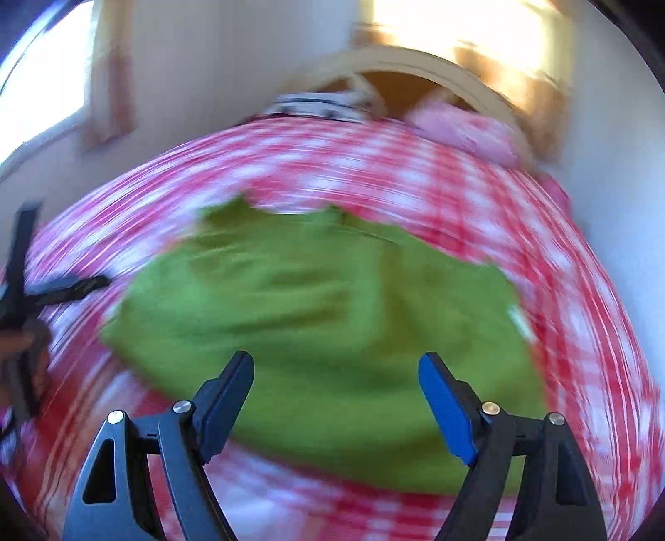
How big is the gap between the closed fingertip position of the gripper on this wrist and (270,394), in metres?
0.067

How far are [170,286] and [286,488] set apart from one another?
0.202 metres

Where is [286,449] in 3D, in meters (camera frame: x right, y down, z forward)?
(-0.030, 0.100, 0.133)

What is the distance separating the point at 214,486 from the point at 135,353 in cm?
14.2

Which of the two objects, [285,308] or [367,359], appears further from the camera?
[285,308]

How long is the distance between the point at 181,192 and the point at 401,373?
49.9cm

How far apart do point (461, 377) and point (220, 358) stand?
0.186 m

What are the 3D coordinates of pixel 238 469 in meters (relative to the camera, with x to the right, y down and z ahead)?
(-0.061, 0.115, 0.122)

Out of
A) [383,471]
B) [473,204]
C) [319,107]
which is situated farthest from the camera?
[319,107]

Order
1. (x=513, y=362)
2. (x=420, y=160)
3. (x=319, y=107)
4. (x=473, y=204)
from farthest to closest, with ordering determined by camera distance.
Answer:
(x=319, y=107) > (x=420, y=160) > (x=473, y=204) > (x=513, y=362)

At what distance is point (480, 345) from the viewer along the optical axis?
0.196 metres

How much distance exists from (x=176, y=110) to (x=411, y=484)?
2.071 metres

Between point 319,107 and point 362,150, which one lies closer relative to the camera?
point 362,150

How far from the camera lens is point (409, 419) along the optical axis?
147mm

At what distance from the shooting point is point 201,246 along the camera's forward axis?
0.255 m

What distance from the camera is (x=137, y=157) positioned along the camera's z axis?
1.087m

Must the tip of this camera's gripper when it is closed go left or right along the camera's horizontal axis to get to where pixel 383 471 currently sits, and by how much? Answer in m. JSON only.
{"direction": "right", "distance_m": 0.030}

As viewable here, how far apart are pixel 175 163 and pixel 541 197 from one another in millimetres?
1268

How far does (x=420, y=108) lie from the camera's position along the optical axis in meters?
1.227

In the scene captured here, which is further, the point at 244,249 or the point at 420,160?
the point at 420,160

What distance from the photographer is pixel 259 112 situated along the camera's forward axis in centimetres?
157.6

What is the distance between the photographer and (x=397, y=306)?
22.8 centimetres

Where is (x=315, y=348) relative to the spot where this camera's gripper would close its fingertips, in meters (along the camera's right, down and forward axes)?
(-0.016, 0.009, 0.054)

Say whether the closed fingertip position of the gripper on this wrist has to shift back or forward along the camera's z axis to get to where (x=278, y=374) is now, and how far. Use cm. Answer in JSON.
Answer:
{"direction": "forward", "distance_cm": 4.2}

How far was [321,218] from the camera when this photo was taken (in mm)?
323

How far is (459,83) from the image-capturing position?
1.014 m

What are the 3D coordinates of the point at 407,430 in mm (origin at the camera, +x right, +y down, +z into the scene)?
(47, 93, 143)
